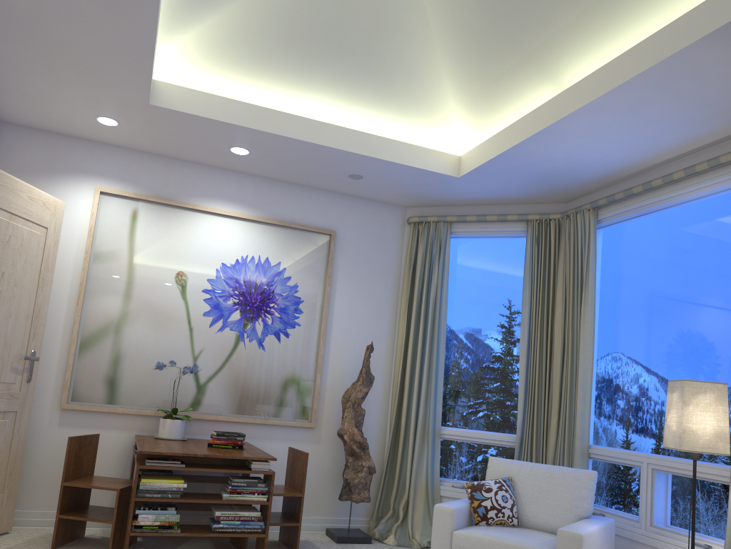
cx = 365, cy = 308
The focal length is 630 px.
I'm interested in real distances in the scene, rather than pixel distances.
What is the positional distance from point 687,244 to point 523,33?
150 centimetres

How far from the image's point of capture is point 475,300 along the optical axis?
15.7 ft

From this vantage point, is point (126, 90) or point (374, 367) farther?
point (374, 367)

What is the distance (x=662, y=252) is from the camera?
376cm

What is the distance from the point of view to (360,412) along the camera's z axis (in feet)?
14.8

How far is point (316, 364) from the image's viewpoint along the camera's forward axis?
15.2 feet

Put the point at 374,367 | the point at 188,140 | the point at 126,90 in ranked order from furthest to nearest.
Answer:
1. the point at 374,367
2. the point at 188,140
3. the point at 126,90

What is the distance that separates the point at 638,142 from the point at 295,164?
2144mm

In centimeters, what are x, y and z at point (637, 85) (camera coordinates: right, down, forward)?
(124, -101, 287)

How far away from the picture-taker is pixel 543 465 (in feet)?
11.9

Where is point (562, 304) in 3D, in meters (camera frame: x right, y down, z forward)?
(1.36, -0.03, 4.35)

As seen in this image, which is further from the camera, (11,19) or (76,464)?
(76,464)

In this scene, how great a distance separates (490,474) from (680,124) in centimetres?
217

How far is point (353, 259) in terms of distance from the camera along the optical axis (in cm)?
482

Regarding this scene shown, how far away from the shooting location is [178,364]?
428 cm

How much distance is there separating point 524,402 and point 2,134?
3864 millimetres

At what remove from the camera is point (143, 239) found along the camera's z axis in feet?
14.0

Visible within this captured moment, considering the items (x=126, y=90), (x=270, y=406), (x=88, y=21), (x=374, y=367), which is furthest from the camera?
(x=374, y=367)

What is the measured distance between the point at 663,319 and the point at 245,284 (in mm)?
2724

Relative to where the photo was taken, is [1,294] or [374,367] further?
[374,367]

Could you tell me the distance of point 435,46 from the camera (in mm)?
3746

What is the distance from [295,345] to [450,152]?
1748 millimetres

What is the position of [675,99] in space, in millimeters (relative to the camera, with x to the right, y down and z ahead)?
(1452, -979, 2959)
